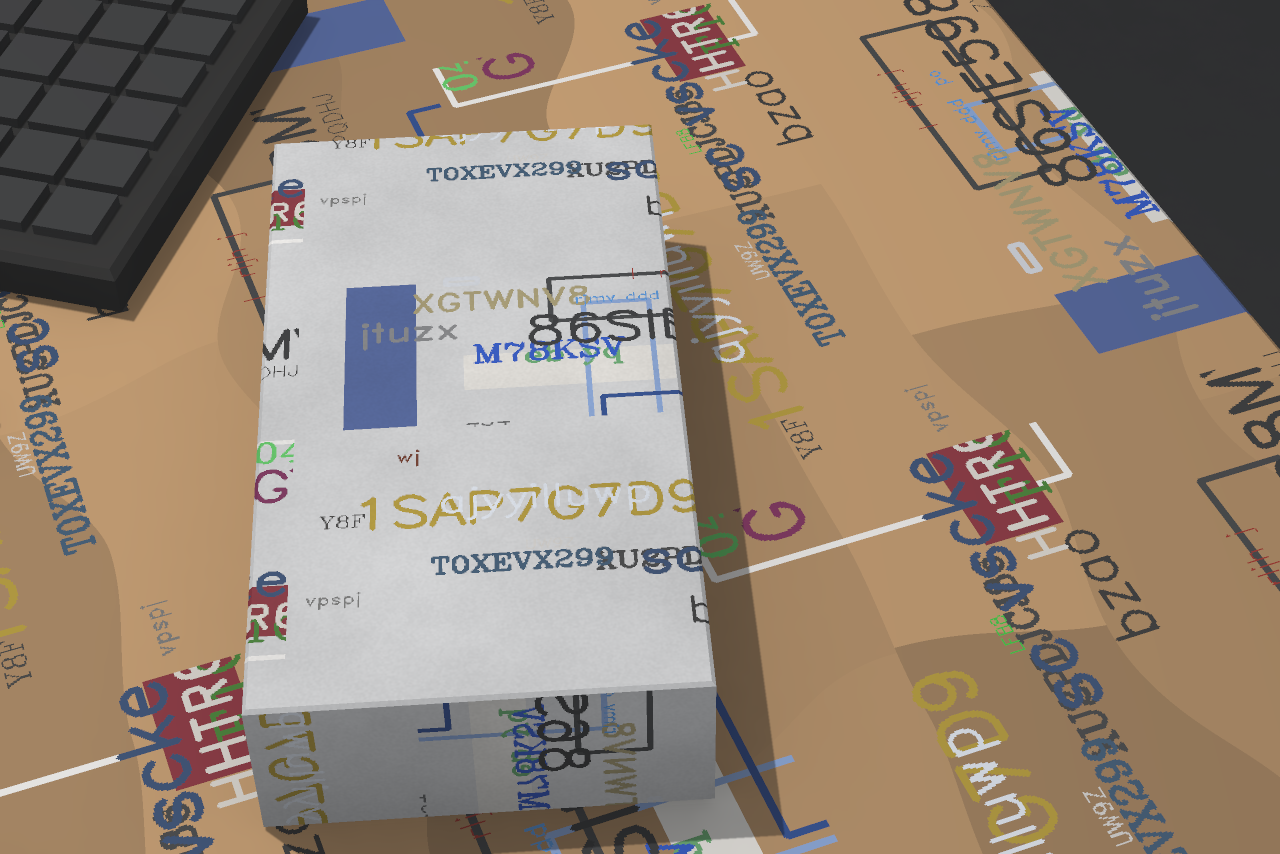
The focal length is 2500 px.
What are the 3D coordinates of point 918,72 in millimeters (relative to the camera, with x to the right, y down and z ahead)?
(76, -97, 684)

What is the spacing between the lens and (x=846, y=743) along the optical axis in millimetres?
520

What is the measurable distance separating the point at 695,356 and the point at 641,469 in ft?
0.277

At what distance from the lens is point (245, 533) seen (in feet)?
1.854

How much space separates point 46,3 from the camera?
684mm

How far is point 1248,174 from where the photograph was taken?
1.965 m

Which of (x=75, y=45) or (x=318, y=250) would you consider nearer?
(x=318, y=250)

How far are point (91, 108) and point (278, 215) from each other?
0.302 ft

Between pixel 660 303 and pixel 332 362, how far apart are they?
0.244 ft

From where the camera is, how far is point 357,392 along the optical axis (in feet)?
1.782

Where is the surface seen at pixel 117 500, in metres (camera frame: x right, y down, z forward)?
(-0.119, 0.017, 0.573)

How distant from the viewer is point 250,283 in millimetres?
626

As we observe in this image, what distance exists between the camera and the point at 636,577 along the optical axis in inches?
19.84

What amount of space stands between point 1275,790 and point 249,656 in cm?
20.9

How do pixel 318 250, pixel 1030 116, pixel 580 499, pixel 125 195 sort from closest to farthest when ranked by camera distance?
pixel 580 499, pixel 318 250, pixel 125 195, pixel 1030 116

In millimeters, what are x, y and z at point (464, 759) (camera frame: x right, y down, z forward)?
(-35, 66, 495)

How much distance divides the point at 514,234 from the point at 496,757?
0.139 m

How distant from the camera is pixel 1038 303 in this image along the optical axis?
0.617 metres

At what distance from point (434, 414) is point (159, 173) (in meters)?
0.139

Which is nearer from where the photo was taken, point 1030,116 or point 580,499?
point 580,499

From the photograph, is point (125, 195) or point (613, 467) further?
point (125, 195)

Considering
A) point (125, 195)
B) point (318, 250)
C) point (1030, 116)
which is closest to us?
point (318, 250)

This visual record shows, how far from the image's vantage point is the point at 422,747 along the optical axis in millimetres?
492
